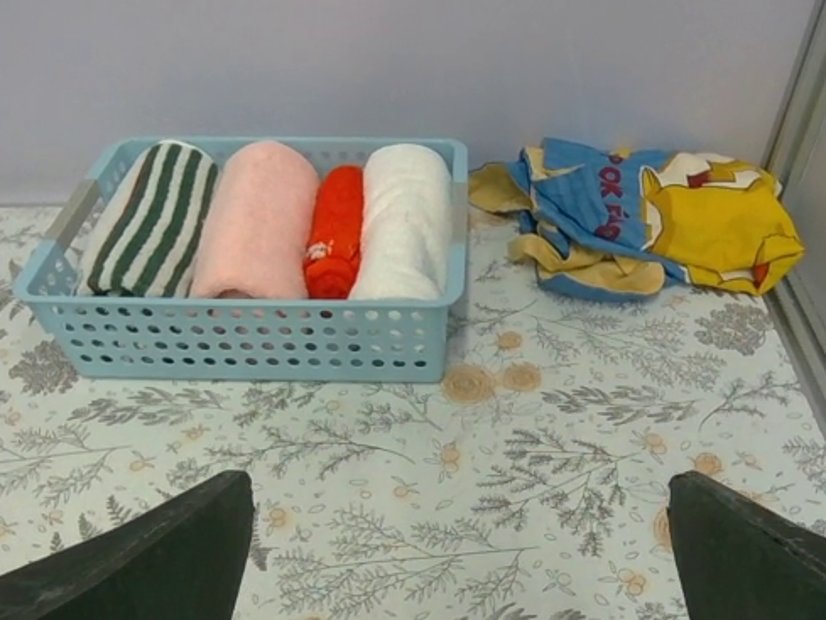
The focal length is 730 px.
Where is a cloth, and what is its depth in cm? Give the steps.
Position in the image: (642, 220)
Endpoints: (485, 211), (800, 240)
Size in the image = sqrt((800 - 485)^2 + (240 - 211)^2) = 316 px
Real size: about 26.6 cm
Distance = focal length * real size / size in the image = 730 * 26.6 / 316 = 61.4 cm
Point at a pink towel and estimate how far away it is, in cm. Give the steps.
Position in the image: (259, 217)
Endpoints: (206, 216), (310, 227)
Size in the image = sqrt((310 - 206)^2 + (227 - 216)^2) = 105 px
Real size: about 7.5 cm
Distance = focal length * real size / size in the image = 730 * 7.5 / 105 = 52.1 cm
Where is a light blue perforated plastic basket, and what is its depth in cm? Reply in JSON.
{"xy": [130, 338], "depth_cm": 49.7}
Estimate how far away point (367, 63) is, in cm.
62.2
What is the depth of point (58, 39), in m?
0.597
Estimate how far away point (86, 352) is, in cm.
51.0
